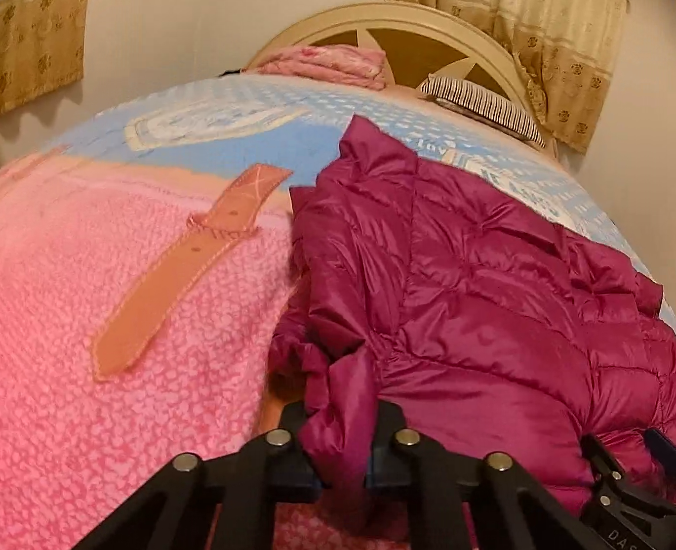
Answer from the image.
nearer the camera? point (290, 256) or point (332, 70) point (290, 256)
how far is it point (332, 70) to point (589, 316)
I need it in mm. 1305 millimetres
What distance is point (108, 414) from the camera at in mm? 103 millimetres
Need depth of point (530, 120) from the camera. I need it in mm. 1102 millimetres
